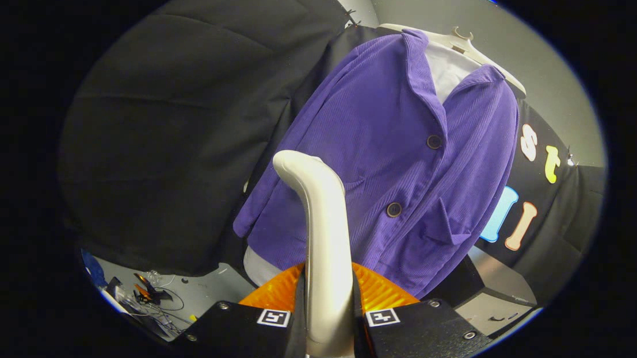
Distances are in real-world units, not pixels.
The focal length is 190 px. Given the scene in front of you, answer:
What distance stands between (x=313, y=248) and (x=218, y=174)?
795 mm

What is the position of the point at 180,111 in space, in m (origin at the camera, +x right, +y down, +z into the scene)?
(-0.511, -0.289, 0.514)

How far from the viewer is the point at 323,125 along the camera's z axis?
0.973 ft

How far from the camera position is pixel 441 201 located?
215 mm

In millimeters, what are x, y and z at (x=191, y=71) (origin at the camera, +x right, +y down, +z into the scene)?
(-471, -452, 453)

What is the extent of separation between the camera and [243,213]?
350 millimetres

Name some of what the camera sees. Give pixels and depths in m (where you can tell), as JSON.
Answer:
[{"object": "pale hanger", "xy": [460, 41]}, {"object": "garment steamer", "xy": [325, 245], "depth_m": 0.111}, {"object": "purple jacket", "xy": [392, 164], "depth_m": 0.259}]

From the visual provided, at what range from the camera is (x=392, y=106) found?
0.257 meters

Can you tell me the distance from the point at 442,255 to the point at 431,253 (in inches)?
0.91

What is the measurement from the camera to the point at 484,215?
21.8 cm

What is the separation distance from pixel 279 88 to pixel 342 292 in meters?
0.896

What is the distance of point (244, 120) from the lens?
2.416 feet

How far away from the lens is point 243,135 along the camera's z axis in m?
0.759

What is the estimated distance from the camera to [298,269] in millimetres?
118

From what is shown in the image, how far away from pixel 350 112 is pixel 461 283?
1.482ft

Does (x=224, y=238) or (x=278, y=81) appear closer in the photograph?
(x=278, y=81)

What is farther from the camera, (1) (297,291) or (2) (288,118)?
(2) (288,118)

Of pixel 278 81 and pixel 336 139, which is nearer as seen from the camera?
pixel 336 139
